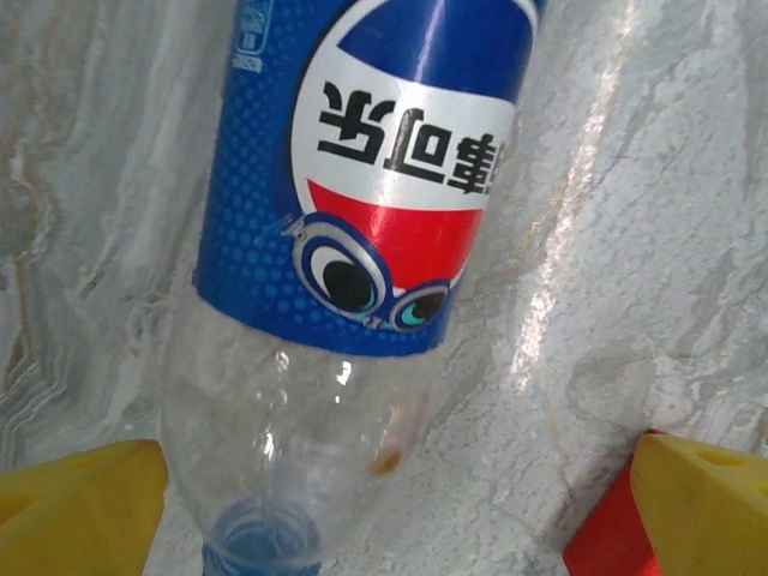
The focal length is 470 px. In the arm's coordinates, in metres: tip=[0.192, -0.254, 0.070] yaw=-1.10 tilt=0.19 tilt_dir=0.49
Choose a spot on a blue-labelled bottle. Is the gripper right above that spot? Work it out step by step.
Blue-labelled bottle: at (361, 180)
Spot straight below the gripper: (397, 355)
Gap right in the picture ≈ -0.005 m
Gap up in the picture ≈ 0.055 m
Picture right, in the arm's axes = (cos(yaw), sin(yaw)) = (cos(-1.10), sin(-1.10)) = (0.454, -0.891)
Picture up, in the arm's axes = (-sin(yaw), cos(yaw)) = (0.891, 0.454)
Move = gap right × picture right + gap up × picture up = -0.005 × (0.454, -0.891) + 0.055 × (0.891, 0.454) = (0.047, 0.029) m
Target = tip + move = (0.192, -0.254) + (0.047, 0.029) = (0.239, -0.225) m
Distance to move = √(0.047² + 0.029²) = 0.055 m
Lined up (within 0.02 m)? 0.055 ≥ 0.02, so no
